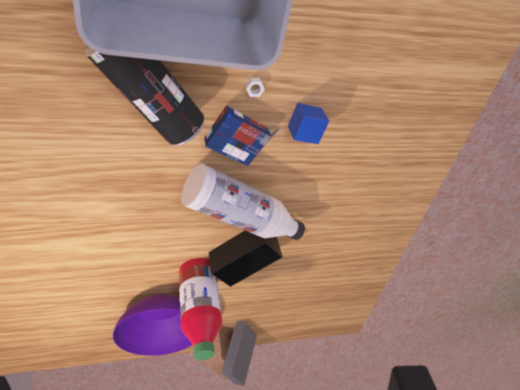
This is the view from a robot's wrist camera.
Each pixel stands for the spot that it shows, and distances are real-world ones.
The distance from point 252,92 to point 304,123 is 3 inches.
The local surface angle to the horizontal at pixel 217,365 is 0°.
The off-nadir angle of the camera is 43°.
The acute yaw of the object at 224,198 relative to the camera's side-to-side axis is 39°.
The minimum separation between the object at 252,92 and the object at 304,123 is 2 inches.
